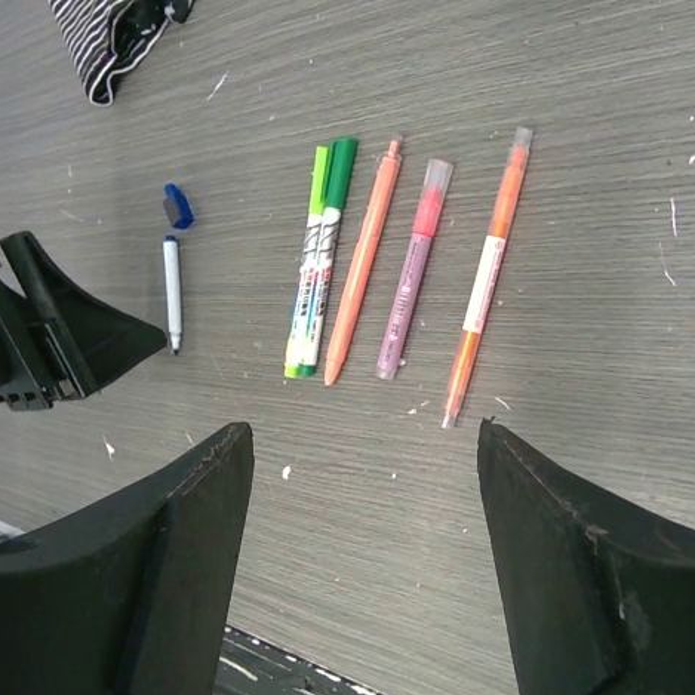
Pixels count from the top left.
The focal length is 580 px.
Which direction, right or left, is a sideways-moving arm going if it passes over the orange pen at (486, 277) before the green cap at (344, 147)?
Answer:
left
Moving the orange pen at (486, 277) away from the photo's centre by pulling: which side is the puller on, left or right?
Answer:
right
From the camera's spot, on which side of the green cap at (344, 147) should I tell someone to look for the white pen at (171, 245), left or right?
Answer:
left
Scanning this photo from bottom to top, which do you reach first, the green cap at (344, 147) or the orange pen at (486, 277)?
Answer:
the orange pen
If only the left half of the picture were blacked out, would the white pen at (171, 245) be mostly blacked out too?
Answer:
yes
